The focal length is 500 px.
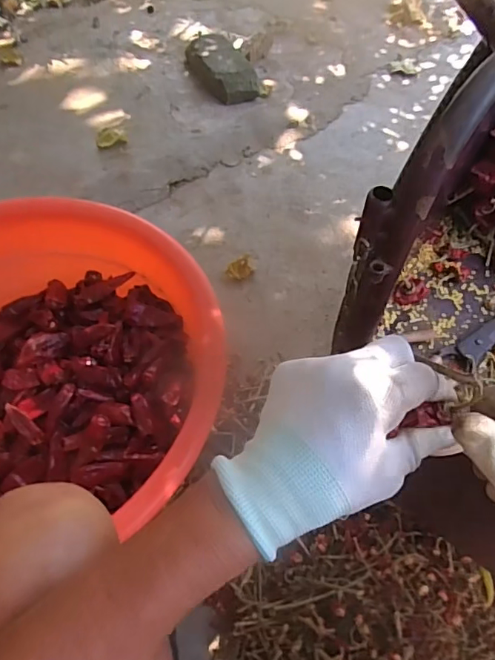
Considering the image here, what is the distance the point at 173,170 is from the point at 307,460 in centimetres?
97.9

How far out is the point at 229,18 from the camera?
4.743 feet

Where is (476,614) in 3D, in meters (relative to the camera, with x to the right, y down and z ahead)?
(0.285, 0.355, 0.625)

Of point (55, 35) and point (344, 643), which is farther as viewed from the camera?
point (55, 35)

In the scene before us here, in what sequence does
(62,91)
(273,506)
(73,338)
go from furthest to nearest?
(62,91)
(73,338)
(273,506)

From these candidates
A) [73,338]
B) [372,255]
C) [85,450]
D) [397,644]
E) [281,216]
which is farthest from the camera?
[281,216]

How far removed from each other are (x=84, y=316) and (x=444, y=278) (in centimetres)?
54.7

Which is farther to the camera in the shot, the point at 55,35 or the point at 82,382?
the point at 55,35

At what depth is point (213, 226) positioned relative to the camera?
1059 mm

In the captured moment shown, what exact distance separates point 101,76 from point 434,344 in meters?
1.149

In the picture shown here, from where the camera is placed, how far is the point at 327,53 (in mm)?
1396

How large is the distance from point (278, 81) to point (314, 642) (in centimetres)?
125.7

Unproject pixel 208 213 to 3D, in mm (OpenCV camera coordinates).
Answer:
(-84, -251, 1076)

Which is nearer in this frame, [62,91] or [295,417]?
[295,417]

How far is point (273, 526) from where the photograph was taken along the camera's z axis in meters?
0.252

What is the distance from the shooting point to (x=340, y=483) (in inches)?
9.98

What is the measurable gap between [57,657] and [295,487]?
13.5 centimetres

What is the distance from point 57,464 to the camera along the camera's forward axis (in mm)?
664

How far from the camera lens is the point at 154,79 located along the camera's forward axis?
1247mm

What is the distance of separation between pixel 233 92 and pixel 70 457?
0.937m

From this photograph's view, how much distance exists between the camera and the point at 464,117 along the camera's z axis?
0.284 metres

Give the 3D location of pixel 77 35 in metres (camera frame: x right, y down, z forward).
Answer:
(-0.460, -0.795, 1.353)

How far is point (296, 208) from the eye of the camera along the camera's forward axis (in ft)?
3.592
